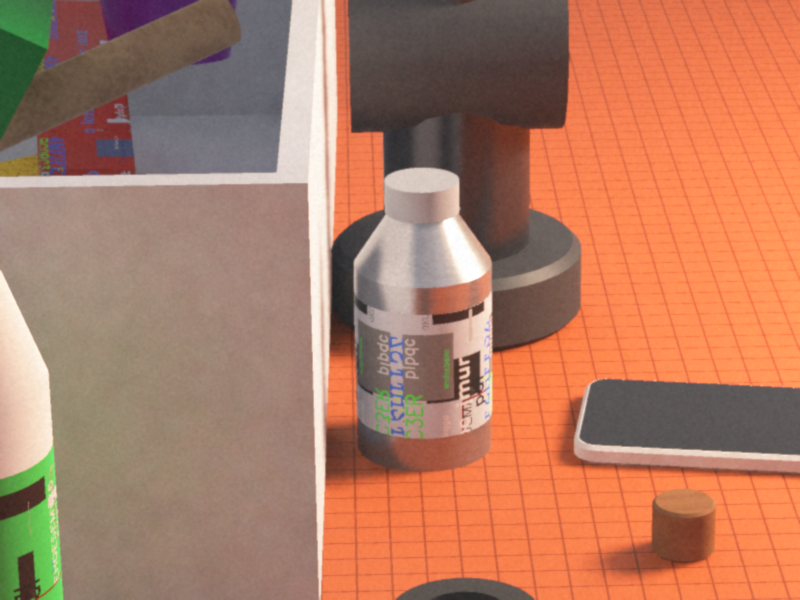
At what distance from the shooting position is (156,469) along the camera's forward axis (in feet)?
3.341

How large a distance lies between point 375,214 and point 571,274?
4.24 inches

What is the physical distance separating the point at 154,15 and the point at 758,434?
0.397 meters

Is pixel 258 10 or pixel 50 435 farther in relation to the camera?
pixel 258 10

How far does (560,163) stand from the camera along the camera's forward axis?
1512 mm

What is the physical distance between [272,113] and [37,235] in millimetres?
610

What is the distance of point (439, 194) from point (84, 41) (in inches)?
14.88

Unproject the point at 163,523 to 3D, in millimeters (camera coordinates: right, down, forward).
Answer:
(-85, 81, 1026)

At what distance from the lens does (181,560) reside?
1032 millimetres

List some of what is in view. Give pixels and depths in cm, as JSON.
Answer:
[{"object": "cylinder", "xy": [683, 525], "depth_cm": 107.3}]

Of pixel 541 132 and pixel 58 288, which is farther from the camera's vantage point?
pixel 541 132

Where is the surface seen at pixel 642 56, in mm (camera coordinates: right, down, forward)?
(144, -145, 1690)

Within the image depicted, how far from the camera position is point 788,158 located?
1.515 metres

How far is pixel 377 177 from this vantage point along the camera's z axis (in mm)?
1495

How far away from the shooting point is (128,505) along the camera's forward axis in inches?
40.29

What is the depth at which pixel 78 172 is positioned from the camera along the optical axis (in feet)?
4.363

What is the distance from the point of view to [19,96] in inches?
47.91
